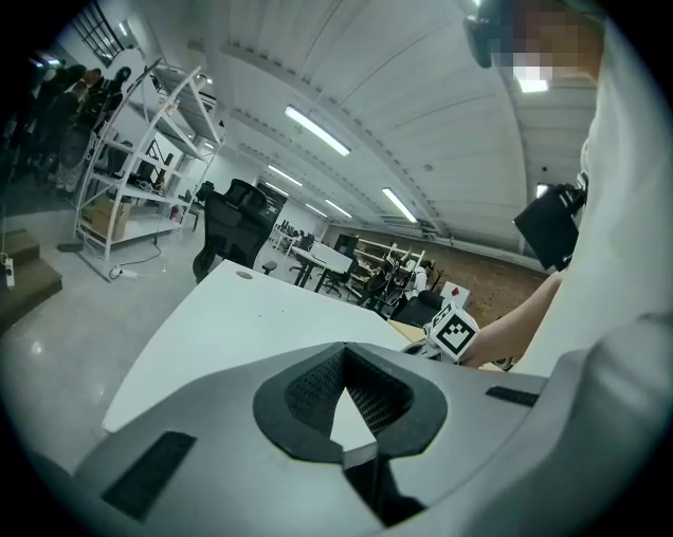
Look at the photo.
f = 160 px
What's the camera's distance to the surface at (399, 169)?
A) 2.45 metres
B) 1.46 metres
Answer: A
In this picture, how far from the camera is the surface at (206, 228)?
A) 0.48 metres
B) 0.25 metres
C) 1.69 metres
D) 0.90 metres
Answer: D
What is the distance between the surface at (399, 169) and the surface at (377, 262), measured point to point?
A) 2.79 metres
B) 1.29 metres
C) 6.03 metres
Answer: A
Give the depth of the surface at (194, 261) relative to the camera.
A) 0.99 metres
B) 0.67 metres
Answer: A
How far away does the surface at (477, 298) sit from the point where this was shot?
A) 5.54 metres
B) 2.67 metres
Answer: B
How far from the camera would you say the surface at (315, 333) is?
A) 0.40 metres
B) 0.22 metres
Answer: A
